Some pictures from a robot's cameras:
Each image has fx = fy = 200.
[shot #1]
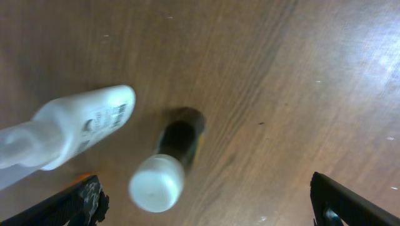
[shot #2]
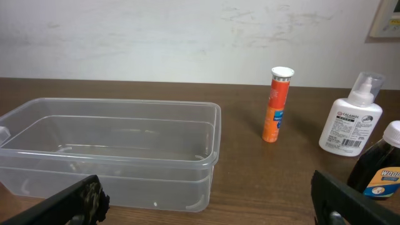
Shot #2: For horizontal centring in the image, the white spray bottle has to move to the left.
